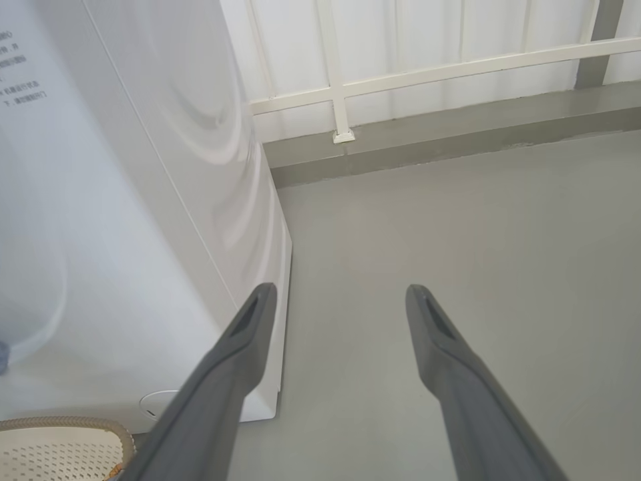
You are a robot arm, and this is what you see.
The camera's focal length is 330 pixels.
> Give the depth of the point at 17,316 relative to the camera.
~34.5 centimeters.
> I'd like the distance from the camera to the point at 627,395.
~40.5 centimeters.
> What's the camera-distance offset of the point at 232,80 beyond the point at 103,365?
~18.3 centimeters.
